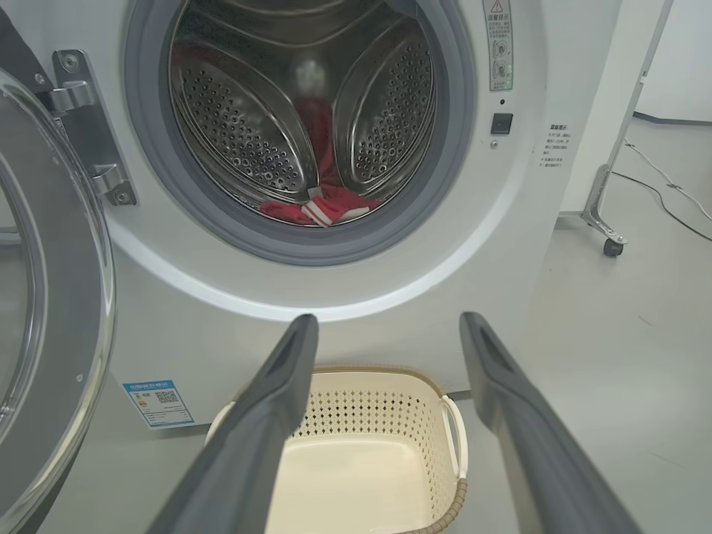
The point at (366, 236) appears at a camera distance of 45 centimetres.
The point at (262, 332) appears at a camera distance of 49 centimetres.
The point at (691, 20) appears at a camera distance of 215 centimetres.
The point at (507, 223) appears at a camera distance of 44 centimetres.
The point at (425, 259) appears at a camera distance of 47 centimetres.
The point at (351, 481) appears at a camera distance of 50 centimetres.
